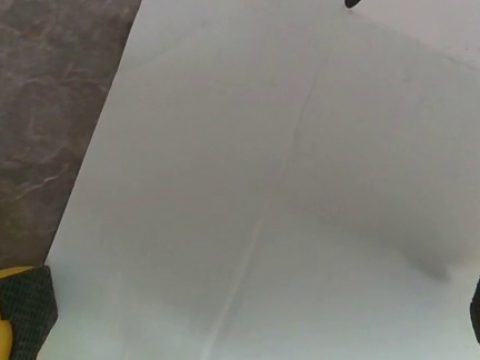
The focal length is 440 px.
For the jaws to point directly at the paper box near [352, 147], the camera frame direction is up.
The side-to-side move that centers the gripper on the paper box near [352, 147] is 2.2 centimeters right.
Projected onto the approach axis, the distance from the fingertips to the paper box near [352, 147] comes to 2.7 centimeters.
